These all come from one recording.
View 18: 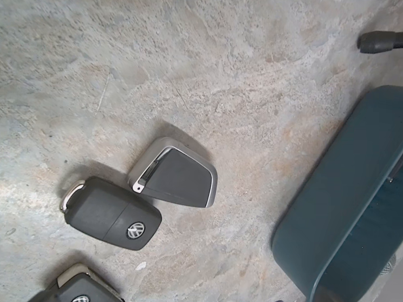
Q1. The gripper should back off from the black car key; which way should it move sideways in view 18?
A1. Right.

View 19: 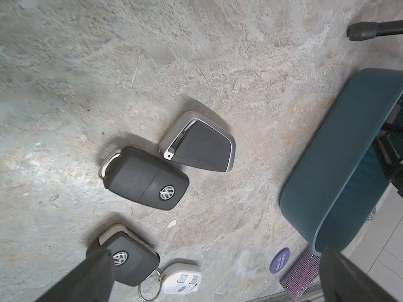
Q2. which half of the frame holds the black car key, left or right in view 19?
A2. Left.

